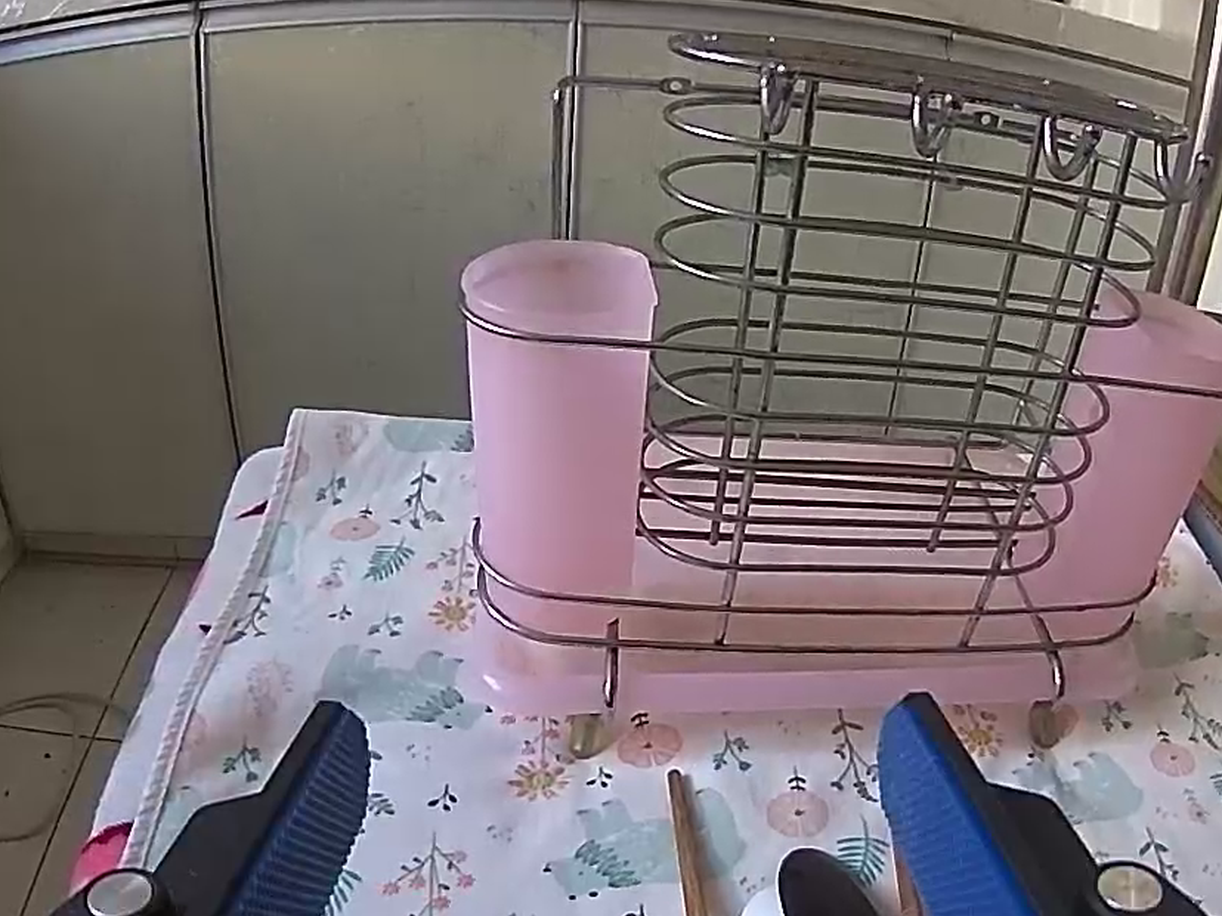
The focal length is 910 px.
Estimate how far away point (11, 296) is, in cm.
88.9
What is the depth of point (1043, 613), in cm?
33.1
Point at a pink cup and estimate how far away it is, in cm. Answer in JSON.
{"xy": [559, 414], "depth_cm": 26.8}
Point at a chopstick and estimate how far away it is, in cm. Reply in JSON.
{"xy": [681, 794], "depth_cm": 30.4}
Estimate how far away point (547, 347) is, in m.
0.25
